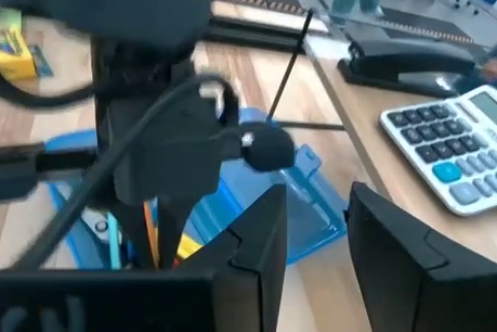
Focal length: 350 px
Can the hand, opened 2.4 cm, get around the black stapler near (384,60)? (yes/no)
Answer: No
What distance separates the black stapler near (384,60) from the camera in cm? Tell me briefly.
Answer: Roughly 37.3 cm.
